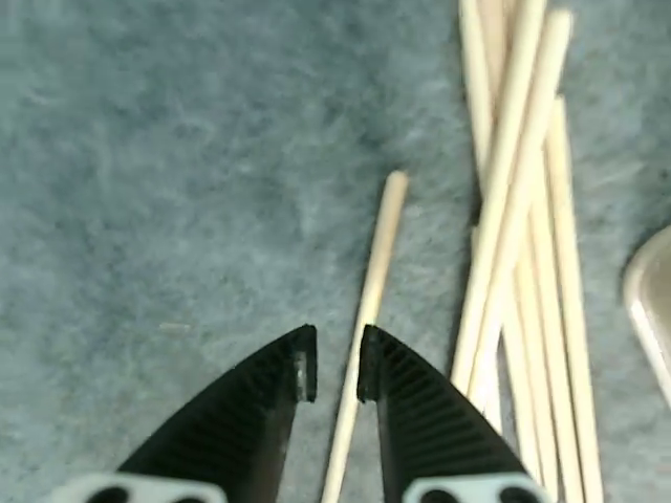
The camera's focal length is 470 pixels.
Range to the single chopstick at (380, 253)?
A: 5.3 inches
B: 3.2 inches
A
What distance is the point at (182, 466) from the camera at?
A: 2.0 inches
B: 4.8 inches
C: 3.1 inches
C
Where along the depth axis is the point at (130, 369), counting from the camera?
A: 5.9 inches
B: 3.4 inches
A
Looking at this photo, what's the depth of the point at (365, 73)?
A: 4.8 inches
B: 3.0 inches
C: 1.9 inches
A
How far does the camera sit from the point at (575, 392)?
A: 5.9 inches
B: 61.3 inches
C: 12.9 inches
D: 28.1 inches
A
Guess how far the point at (343, 46) is from the lens.
A: 4.7 inches
B: 3.2 inches
A
Distance of the point at (374, 161) from the lens?
A: 3.2 inches
B: 12.7 inches
C: 5.1 inches
D: 8.0 inches
C
